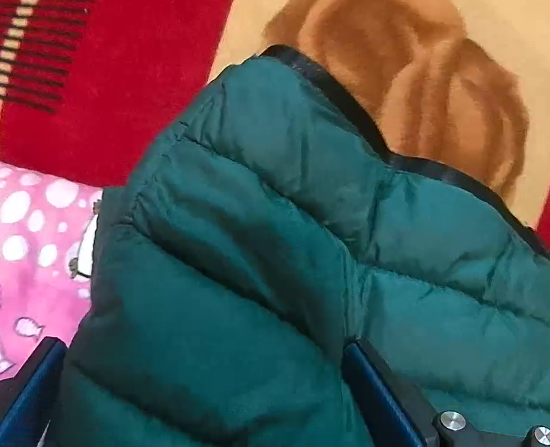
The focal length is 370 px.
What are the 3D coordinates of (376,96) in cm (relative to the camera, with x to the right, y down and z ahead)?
(6.1, -7.3, 20.0)

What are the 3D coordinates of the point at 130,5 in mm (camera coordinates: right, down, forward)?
(-78, -131, 177)

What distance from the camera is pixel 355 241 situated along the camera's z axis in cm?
13.3

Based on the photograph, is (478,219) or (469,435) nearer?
(469,435)

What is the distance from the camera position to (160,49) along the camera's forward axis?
0.185 meters

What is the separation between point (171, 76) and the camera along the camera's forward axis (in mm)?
189

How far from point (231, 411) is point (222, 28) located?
0.614 feet

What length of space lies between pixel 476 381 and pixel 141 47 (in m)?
0.227

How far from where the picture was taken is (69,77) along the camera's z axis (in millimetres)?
181

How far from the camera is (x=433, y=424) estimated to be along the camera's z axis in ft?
0.246

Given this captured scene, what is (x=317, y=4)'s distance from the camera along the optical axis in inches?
7.22

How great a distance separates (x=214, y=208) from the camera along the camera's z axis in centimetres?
10.7

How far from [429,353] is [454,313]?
20 mm

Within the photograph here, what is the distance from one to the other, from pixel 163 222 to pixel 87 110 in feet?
0.427

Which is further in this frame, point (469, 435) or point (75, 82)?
point (75, 82)

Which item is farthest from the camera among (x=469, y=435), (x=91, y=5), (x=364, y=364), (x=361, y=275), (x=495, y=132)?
(x=495, y=132)

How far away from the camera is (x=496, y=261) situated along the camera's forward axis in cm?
14.0

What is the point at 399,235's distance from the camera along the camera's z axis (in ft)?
0.444

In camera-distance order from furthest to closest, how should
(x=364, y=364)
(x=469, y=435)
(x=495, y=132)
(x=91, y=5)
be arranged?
(x=495, y=132) > (x=91, y=5) > (x=364, y=364) > (x=469, y=435)

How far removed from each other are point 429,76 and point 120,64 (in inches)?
7.15

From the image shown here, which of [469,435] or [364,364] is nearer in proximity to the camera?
[469,435]

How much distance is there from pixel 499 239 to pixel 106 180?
0.209 meters

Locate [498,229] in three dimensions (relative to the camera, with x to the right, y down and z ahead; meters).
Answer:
(0.103, 0.001, 0.145)
